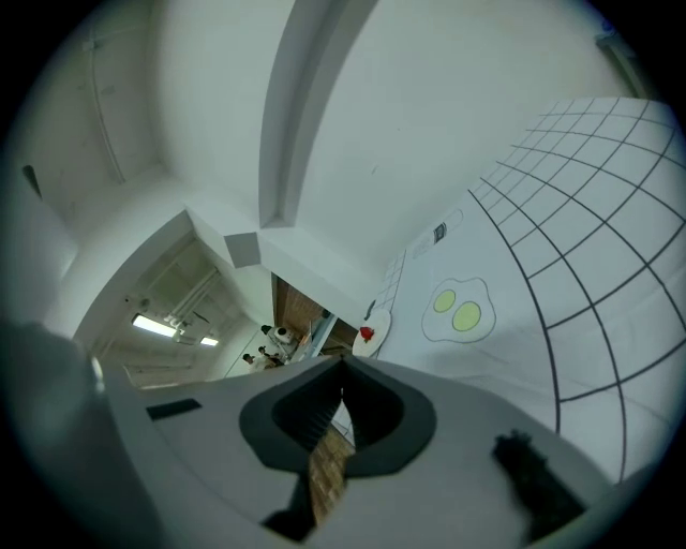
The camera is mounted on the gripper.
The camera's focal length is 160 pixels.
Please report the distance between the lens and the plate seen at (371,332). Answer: The plate seen at (371,332) is at a depth of 41.9 centimeters.
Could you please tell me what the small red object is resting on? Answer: The small red object is on a white plate.
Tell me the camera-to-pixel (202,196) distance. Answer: Measured from the camera, pixel (202,196) is 88.1 centimeters away.
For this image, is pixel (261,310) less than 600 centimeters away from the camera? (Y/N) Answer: Y.
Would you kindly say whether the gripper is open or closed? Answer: It looks open.
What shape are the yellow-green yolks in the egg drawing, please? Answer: Round, like circles or ovals.
